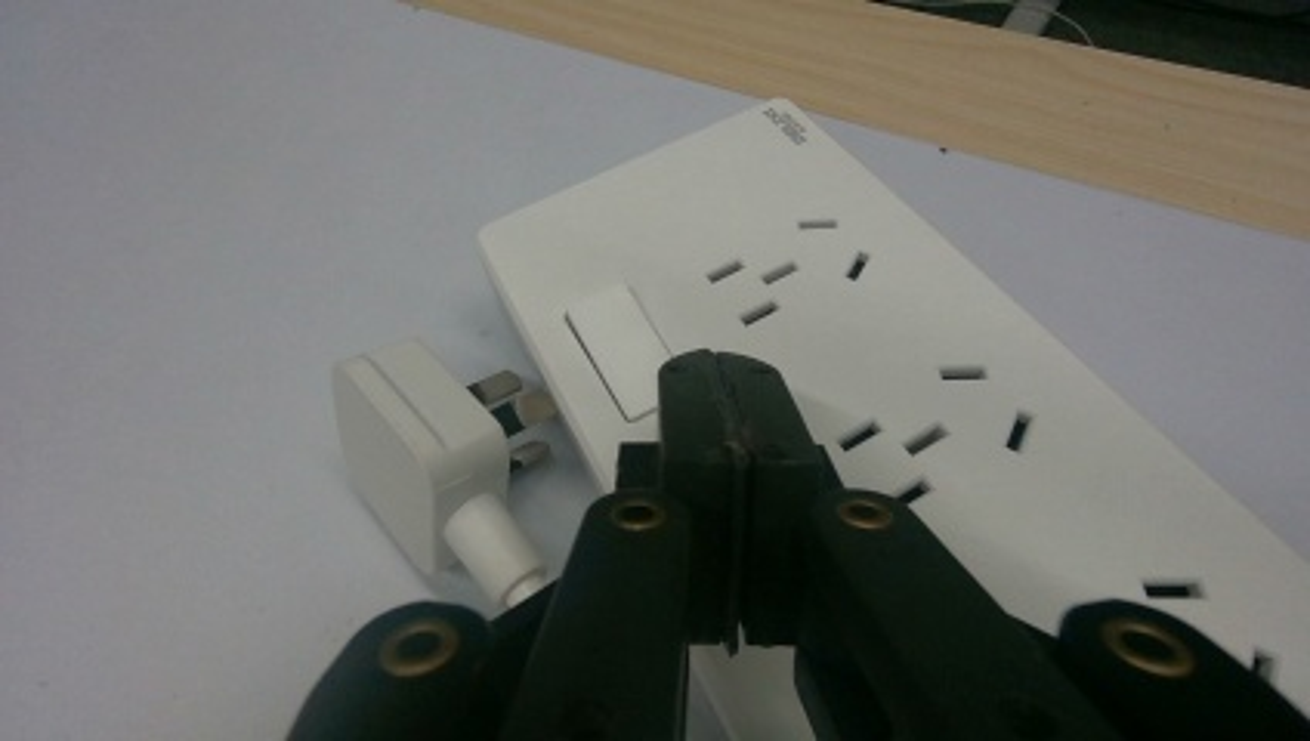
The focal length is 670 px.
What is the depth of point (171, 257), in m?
0.192
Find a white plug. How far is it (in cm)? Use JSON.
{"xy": [418, 449], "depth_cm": 11.0}
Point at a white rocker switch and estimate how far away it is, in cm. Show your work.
Pixel: (619, 350)
Edge pixels: (595, 366), (652, 330)
Size in the image = √((652 - 595)² + (366 - 330)²) = 67 px
True size ≈ 1.3 cm
Distance from the camera = focal length × true size / size in the image = 670 × 1.3 / 67 = 13.0 cm
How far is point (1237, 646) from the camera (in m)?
0.092
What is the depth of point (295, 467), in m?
0.151
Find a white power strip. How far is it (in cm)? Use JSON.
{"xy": [928, 310], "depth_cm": 12.8}
